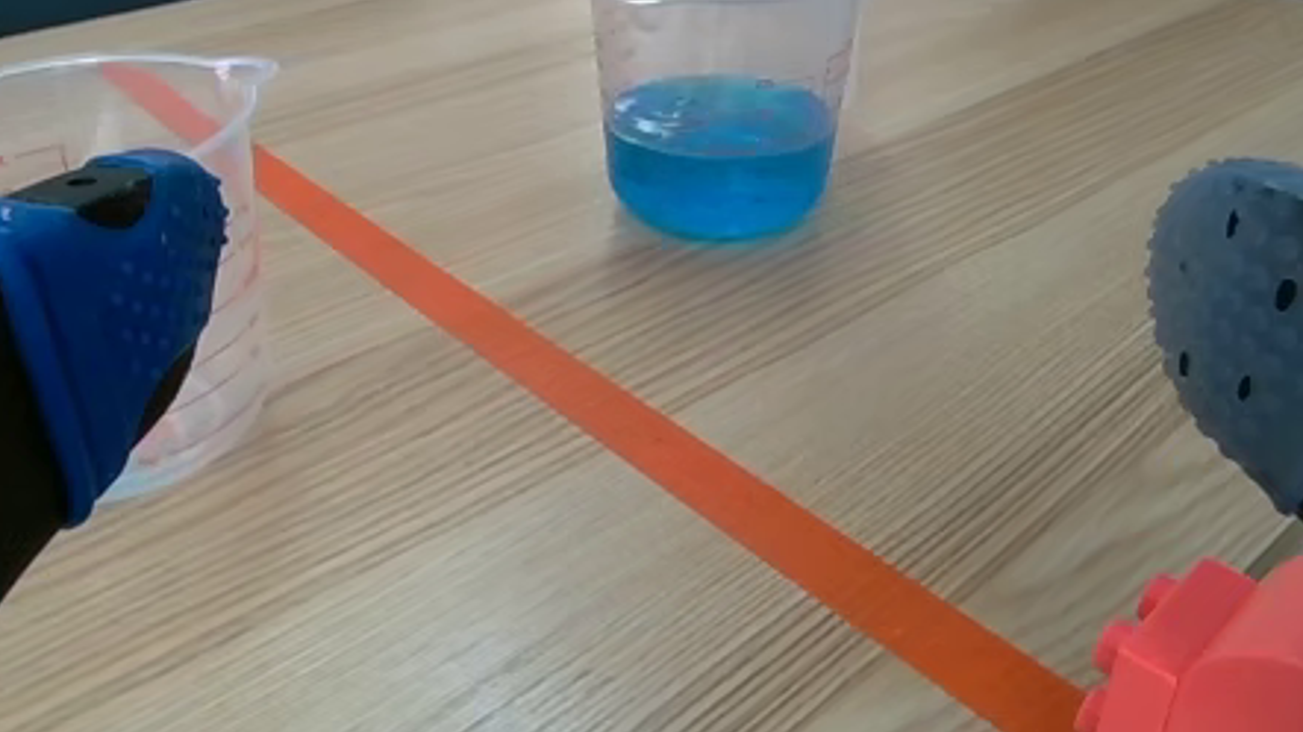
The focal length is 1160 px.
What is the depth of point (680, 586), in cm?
24.8
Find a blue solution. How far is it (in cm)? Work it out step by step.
Pixel: (716, 157)
Opposite edges: (610, 157), (830, 157)
Apparent size = 830 − 610 = 220 px
True size ≈ 7.3 cm
Depth = focal length × true size ÷ apparent size = 1160 × 7.3 ÷ 220 = 38.5 cm
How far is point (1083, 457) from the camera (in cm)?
28.6
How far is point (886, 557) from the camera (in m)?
0.26
